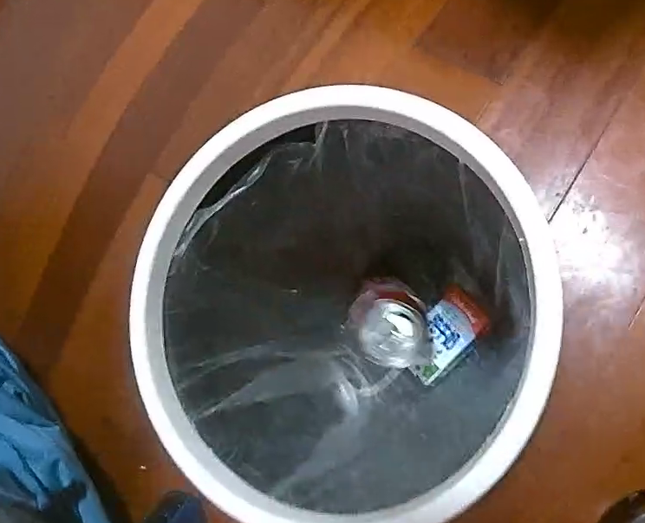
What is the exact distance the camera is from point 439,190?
1.095 feet

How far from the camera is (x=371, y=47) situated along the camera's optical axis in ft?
2.034

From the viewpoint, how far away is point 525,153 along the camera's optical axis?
522 millimetres

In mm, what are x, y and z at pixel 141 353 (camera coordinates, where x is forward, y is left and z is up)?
(314, 112, -52)

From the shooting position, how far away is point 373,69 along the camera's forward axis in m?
0.611

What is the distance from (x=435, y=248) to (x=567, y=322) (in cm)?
16.1

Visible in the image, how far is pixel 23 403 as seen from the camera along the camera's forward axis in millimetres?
615

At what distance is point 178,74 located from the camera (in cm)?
73.7

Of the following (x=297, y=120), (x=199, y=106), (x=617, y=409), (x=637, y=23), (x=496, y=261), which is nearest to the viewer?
(x=297, y=120)

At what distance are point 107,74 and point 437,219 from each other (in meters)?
0.677

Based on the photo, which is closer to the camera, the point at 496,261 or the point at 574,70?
the point at 496,261

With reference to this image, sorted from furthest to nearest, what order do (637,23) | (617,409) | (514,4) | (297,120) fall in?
1. (514,4)
2. (637,23)
3. (617,409)
4. (297,120)

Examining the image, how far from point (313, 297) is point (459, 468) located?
0.227 metres

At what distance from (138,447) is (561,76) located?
67.3 centimetres

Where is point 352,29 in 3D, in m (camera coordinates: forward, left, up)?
(0.637, -0.026, 0.294)

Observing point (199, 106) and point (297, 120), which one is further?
point (199, 106)

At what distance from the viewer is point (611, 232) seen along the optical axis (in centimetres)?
47.2

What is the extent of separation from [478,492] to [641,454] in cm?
30.4

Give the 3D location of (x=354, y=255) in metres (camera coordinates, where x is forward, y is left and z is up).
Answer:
(0.453, -0.026, 0.005)

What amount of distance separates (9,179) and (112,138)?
28.4 cm

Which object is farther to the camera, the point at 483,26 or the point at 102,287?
the point at 102,287

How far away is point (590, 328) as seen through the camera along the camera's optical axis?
1.519 ft

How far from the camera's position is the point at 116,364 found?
675mm
